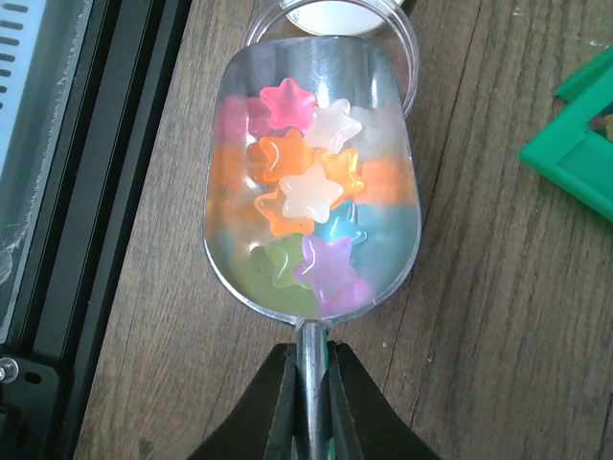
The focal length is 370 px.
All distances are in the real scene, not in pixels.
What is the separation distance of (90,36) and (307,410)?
27.6 cm

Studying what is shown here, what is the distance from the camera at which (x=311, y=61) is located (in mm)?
124

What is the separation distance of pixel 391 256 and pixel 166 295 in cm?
18.1

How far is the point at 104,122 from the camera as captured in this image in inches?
9.51

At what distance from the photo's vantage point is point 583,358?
211 millimetres

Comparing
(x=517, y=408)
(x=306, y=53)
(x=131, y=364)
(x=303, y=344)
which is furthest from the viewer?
(x=131, y=364)

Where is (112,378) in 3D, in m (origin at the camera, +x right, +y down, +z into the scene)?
(-0.122, 0.094, 0.235)

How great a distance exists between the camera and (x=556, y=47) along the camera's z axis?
220mm

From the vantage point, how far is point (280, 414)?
0.200ft

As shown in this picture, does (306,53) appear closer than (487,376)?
Yes

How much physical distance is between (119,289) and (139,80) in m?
0.136

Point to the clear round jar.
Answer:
[408,48]

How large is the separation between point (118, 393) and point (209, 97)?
19.7 cm

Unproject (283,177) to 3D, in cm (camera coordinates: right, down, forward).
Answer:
(-0.6, -1.5, 11.0)

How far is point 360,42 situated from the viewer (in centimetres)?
12.4

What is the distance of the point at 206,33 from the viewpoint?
24.0 centimetres

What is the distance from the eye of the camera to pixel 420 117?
22.5 centimetres

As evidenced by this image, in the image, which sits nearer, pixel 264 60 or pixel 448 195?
pixel 264 60

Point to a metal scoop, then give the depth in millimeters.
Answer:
(316,172), 110 millimeters
